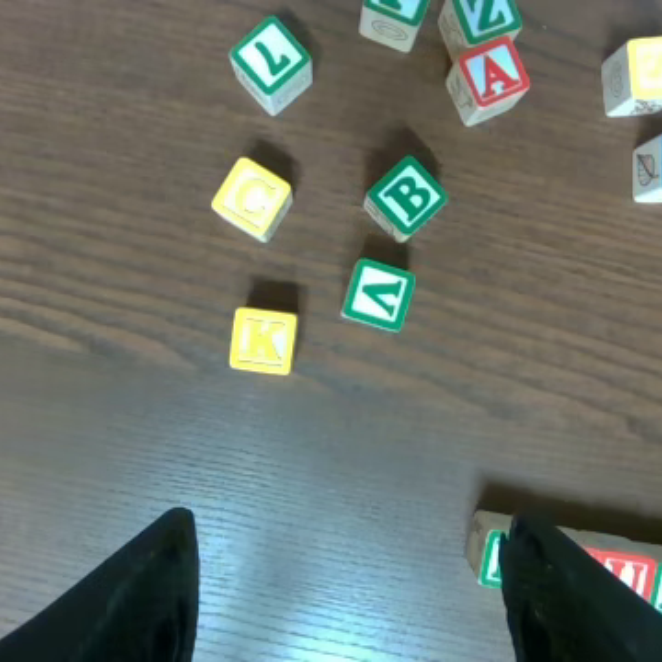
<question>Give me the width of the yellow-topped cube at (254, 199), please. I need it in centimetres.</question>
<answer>The yellow-topped cube at (254, 199) is approximately 3 cm in width.</answer>
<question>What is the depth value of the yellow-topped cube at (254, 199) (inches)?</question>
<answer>Seen from the camera, the yellow-topped cube at (254, 199) lies at a depth of 12 in.</answer>
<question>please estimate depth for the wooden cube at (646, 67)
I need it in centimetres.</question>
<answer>The camera is separated from the wooden cube at (646, 67) by 30 cm.</answer>
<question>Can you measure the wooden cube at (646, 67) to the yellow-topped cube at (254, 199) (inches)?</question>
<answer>Measured in 3D, the distance from the wooden cube at (646, 67) to the yellow-topped cube at (254, 199) is 8 in.</answer>
